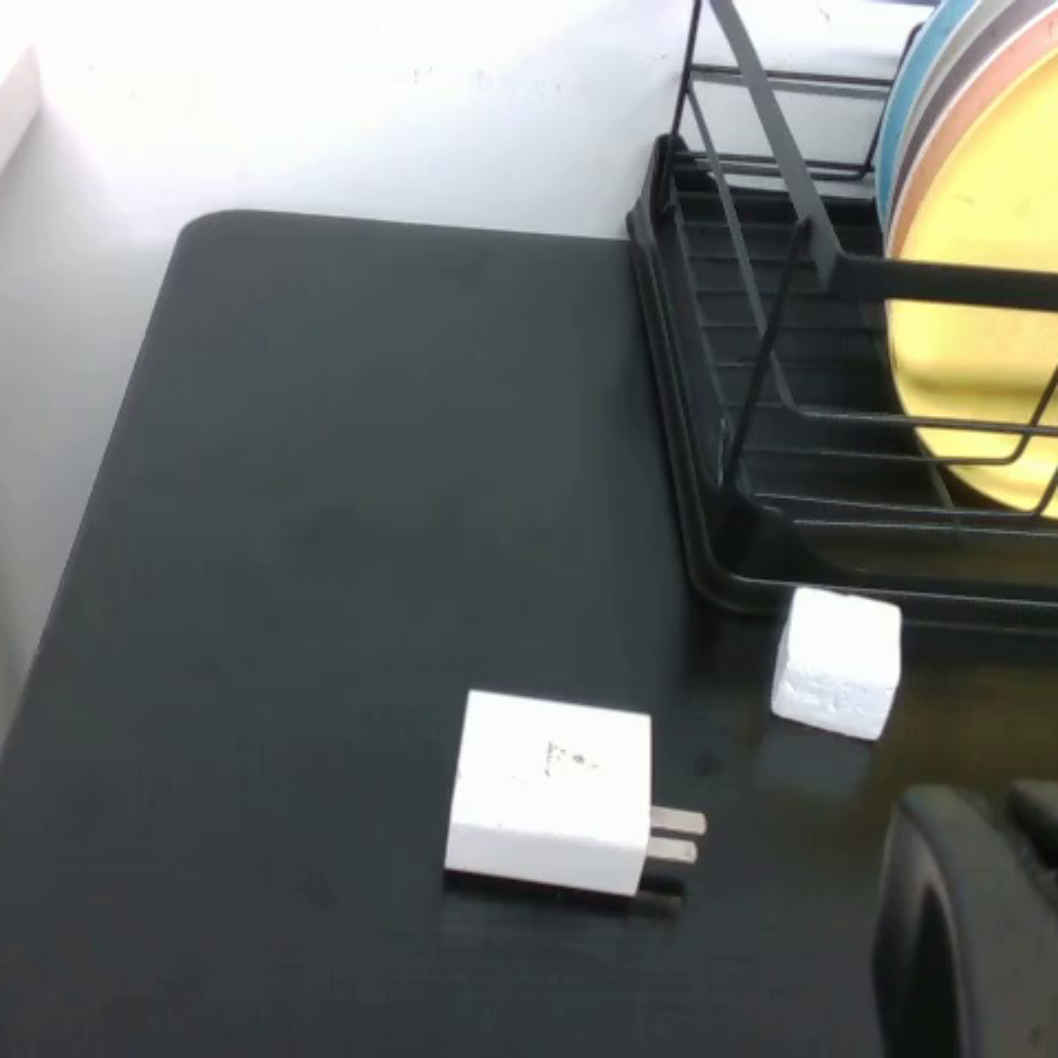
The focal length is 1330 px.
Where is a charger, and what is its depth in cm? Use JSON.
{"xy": [552, 799], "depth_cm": 36.2}
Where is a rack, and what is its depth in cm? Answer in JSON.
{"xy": [805, 479], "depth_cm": 51.5}
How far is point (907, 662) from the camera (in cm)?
45.7
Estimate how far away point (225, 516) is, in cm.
49.4
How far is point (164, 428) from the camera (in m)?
0.535
